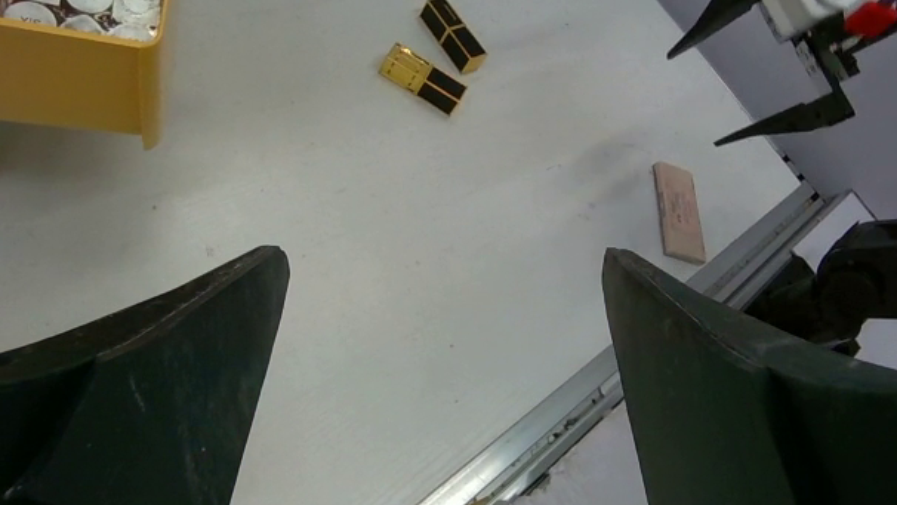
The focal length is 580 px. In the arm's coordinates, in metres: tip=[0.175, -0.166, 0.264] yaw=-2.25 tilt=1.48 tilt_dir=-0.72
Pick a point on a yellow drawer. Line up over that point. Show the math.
Yellow drawer: at (70, 79)
Going straight down, the gripper lands at: (267, 435)
Error right in the picture ~ -0.126 m
Error up in the picture ~ 0.102 m
Picture right, in the arm's axes = (cos(yaw), sin(yaw)) = (cos(-2.25), sin(-2.25)) = (-0.628, -0.778)
Picture up, in the arm's axes = (-sin(yaw), cos(yaw)) = (0.778, -0.628)
Move = error right * picture right + error up * picture up = -0.126 * (-0.628, -0.778) + 0.102 * (0.778, -0.628) = (0.158, 0.034) m
New position = tip + move = (0.175, -0.166) + (0.158, 0.034) = (0.333, -0.132) m
Length of the move = sqrt(0.158**2 + 0.034**2) = 0.162 m
Lined up already (within 0.02 m)? 0.162 >= 0.02, so no
